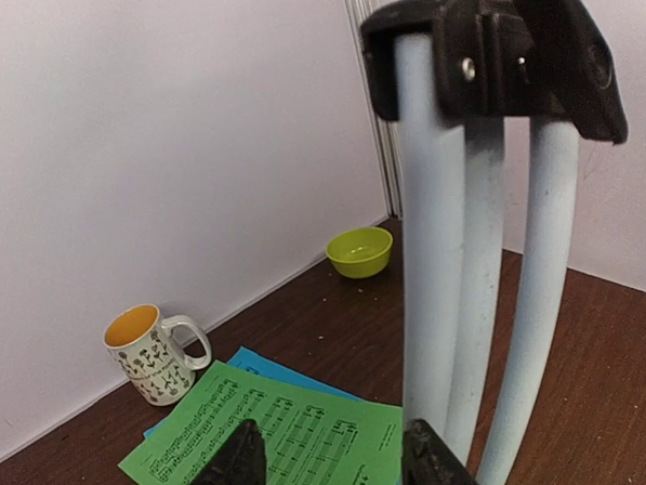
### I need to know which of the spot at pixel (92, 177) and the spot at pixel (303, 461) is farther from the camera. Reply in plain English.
The spot at pixel (92, 177) lies farther out.

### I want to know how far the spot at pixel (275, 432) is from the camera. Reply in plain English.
Its depth is about 0.371 meters.

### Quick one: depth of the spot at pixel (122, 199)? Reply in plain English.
The camera is 0.474 meters from the spot at pixel (122, 199).

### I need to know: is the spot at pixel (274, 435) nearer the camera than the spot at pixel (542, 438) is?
No

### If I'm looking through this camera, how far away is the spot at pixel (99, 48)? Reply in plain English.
About 0.396 meters from the camera.

